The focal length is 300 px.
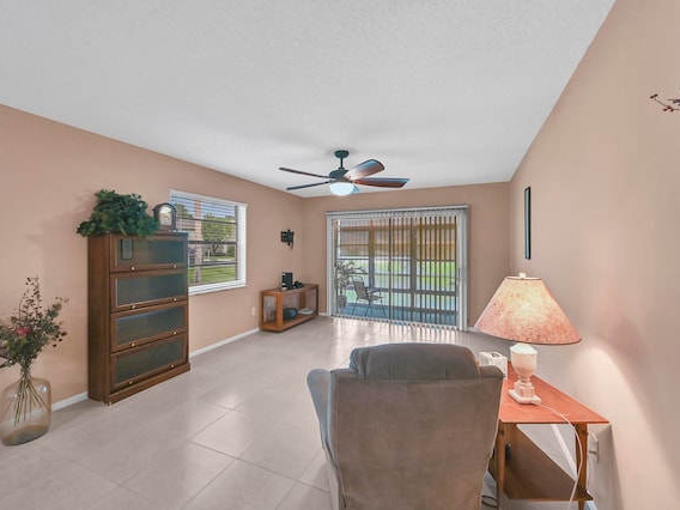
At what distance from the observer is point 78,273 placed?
8.76 ft

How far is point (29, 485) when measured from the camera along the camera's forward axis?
170 centimetres

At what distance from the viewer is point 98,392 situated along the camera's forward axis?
8.64 ft

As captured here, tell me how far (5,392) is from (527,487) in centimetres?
346

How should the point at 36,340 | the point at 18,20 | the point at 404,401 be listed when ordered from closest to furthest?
the point at 404,401 → the point at 18,20 → the point at 36,340

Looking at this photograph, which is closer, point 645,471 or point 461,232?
point 645,471

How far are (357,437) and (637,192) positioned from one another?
59.7 inches

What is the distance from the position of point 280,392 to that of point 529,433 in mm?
2123

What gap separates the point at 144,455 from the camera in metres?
1.96

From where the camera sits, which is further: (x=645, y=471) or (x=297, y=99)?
(x=297, y=99)

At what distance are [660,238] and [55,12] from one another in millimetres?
2765

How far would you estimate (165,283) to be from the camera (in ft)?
10.4

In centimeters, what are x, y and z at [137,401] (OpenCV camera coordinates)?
(-187, 135, 265)

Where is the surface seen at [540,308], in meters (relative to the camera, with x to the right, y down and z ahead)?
(1.03, 0.28, 1.57)

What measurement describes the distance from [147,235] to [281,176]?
7.01ft

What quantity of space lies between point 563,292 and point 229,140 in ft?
10.5

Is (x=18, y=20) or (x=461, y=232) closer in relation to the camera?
(x=18, y=20)

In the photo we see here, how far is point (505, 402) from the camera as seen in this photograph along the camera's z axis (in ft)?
5.31

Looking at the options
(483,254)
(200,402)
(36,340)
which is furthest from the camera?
(483,254)

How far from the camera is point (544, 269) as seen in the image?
271 centimetres

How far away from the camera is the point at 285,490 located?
1.73m

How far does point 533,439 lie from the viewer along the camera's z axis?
2.26 metres

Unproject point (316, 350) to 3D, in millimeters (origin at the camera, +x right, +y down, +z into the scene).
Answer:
(-335, 1318, 4089)
